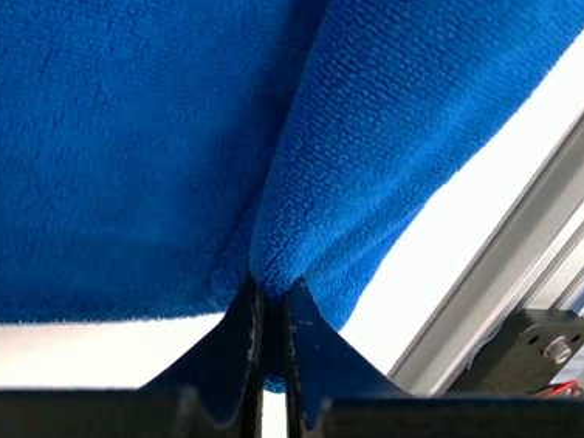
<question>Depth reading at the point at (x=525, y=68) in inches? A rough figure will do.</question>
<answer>6</answer>
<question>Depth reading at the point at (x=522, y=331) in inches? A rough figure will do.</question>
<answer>11</answer>
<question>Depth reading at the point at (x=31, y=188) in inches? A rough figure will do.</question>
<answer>5</answer>
